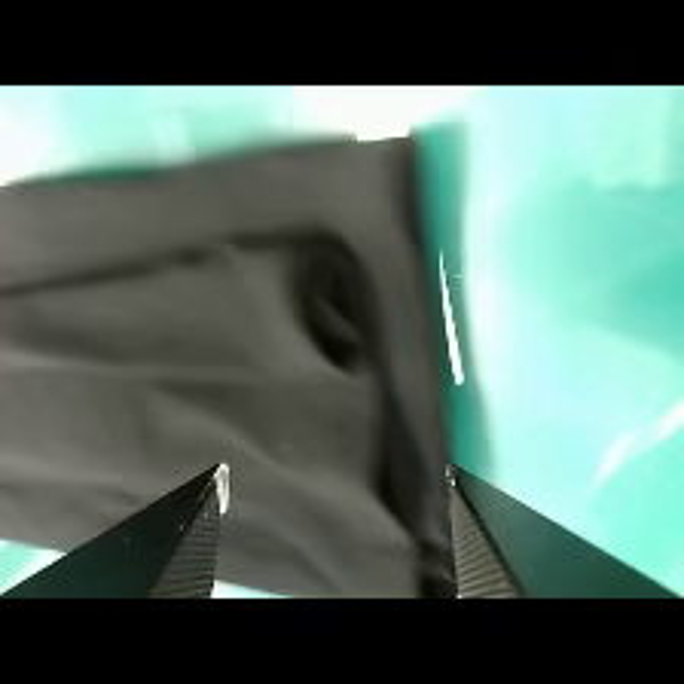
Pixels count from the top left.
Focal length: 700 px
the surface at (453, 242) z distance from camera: 0.209m
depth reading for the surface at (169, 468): 0.317m
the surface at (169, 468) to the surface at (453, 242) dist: 0.171m
